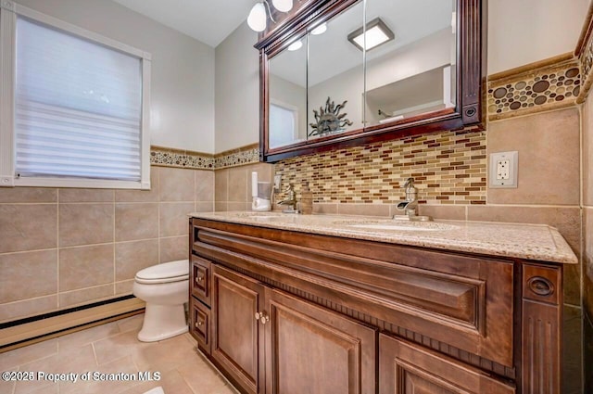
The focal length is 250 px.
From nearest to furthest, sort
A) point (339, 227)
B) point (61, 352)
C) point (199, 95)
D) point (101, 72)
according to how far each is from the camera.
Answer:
point (339, 227) < point (61, 352) < point (101, 72) < point (199, 95)

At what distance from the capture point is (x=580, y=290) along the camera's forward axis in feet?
2.46

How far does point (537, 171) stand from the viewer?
0.83 m

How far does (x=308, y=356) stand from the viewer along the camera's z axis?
2.68 feet

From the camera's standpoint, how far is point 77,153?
179 centimetres

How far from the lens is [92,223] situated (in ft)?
6.06

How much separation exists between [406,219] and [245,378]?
3.17ft

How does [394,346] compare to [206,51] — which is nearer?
[394,346]

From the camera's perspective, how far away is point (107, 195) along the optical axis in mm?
1905

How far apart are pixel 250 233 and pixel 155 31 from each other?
2138 mm

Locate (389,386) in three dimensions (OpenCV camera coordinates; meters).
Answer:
(0.23, 0.47, 0.62)

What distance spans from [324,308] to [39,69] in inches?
91.6

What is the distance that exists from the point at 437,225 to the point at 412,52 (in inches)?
29.0

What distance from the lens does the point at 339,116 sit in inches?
53.2

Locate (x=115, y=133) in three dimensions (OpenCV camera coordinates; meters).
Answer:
(-1.41, -0.49, 1.95)

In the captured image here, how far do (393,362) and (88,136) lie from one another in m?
2.31

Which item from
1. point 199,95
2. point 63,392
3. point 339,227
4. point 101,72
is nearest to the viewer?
point 339,227

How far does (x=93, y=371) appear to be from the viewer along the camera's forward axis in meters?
1.36

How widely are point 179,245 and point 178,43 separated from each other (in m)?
1.82

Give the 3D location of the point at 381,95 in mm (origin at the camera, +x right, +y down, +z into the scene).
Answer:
(396, -472, 1169)

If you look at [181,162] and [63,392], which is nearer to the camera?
[63,392]

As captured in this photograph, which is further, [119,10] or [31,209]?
[119,10]

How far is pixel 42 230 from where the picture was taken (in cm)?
167
